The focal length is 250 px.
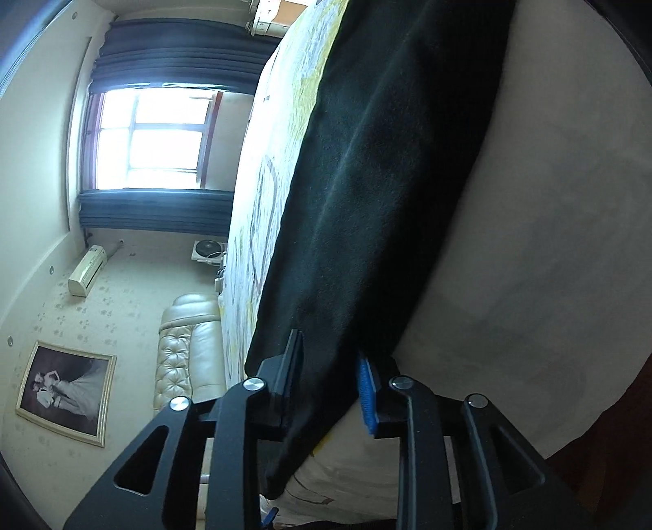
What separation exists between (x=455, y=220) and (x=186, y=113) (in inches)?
132.97

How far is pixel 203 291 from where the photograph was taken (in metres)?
2.477

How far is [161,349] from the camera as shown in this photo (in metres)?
1.575

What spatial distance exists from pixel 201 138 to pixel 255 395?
3329mm

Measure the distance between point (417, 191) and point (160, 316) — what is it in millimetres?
2599

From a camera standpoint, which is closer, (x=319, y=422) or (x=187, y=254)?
(x=319, y=422)

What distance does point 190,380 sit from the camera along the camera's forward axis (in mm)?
1403

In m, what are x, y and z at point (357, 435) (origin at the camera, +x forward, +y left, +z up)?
(0.136, -0.017, -0.102)

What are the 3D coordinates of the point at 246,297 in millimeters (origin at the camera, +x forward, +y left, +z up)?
(600, 208, -57)

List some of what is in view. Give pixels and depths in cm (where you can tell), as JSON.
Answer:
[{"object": "bright window", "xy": [151, 135]}, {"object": "bed cover", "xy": [550, 245]}, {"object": "cream padded headboard", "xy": [192, 347], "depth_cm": 161.6}, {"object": "pants", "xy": [367, 184]}]

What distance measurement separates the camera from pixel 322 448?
0.558 ft

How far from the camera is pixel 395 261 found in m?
0.100

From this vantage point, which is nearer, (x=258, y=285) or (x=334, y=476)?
(x=334, y=476)

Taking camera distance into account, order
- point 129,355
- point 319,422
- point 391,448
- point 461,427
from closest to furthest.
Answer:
point 461,427 < point 391,448 < point 319,422 < point 129,355

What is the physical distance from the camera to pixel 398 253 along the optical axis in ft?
0.321

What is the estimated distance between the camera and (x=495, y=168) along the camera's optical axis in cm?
7.1

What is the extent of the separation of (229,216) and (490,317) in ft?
10.616

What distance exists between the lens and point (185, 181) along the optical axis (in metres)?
2.669
